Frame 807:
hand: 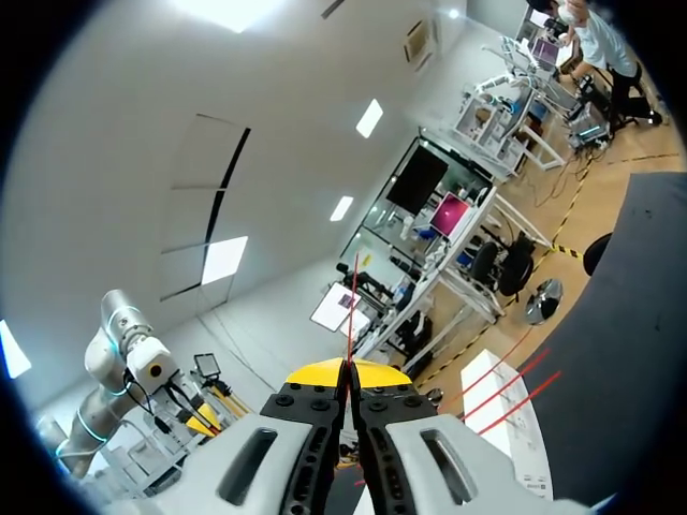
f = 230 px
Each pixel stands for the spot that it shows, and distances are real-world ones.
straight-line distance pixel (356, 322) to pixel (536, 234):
222 centimetres
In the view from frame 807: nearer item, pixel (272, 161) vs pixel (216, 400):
Pixel (216, 400)
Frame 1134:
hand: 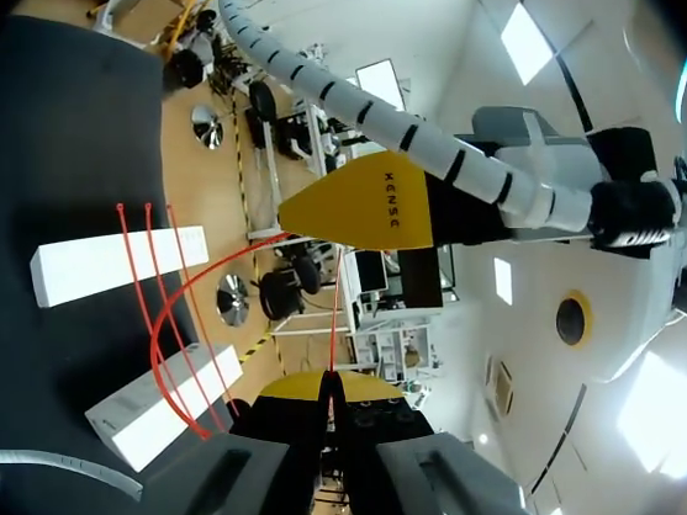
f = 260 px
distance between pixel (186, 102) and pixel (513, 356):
446 centimetres
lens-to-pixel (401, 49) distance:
253 centimetres
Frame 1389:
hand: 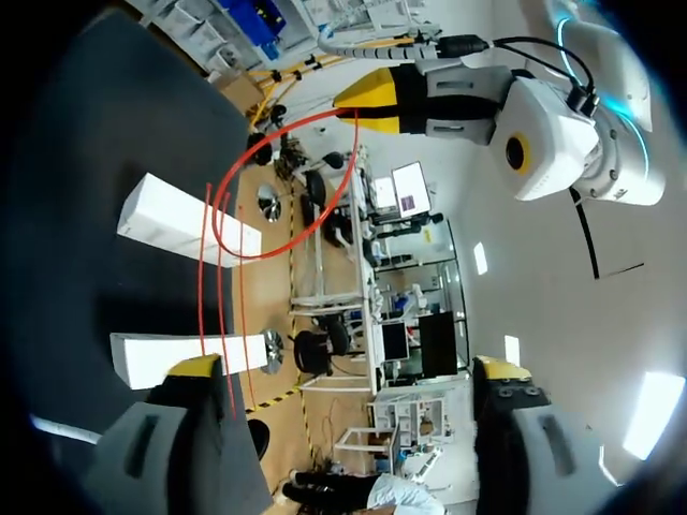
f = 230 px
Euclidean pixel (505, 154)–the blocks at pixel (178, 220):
38 centimetres
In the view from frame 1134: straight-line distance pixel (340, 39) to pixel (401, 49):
90 centimetres
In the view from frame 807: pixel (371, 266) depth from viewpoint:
599 centimetres
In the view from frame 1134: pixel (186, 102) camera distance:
135 centimetres
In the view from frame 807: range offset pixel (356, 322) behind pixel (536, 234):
89 centimetres
